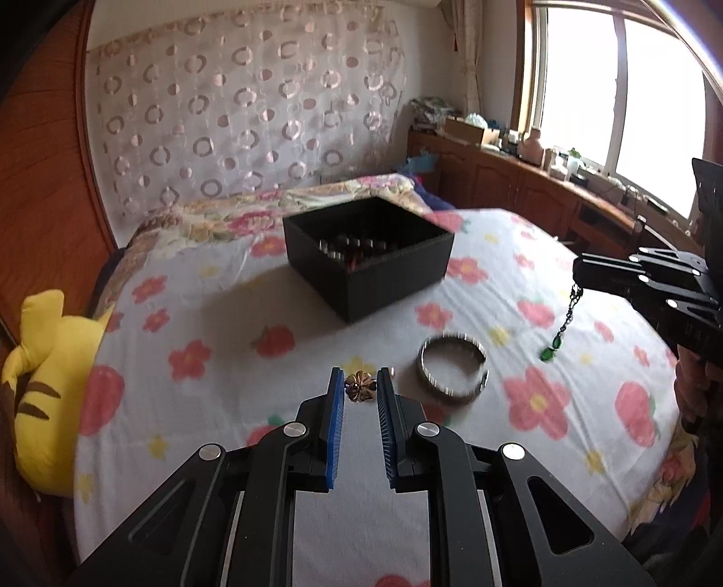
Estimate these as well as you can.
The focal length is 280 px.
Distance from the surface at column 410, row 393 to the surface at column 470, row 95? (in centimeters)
229.1 cm.
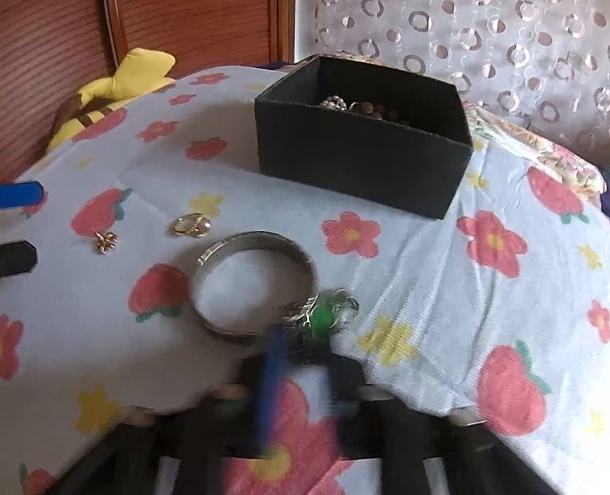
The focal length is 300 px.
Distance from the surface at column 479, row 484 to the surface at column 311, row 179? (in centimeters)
18.2 cm.
